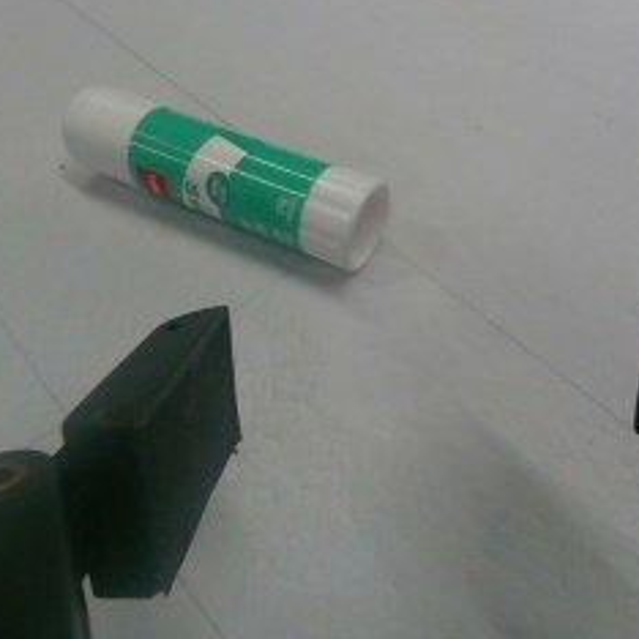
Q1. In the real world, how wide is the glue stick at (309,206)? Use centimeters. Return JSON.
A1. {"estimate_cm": 2.4}

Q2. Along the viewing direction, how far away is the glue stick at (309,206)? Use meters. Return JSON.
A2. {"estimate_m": 0.150}

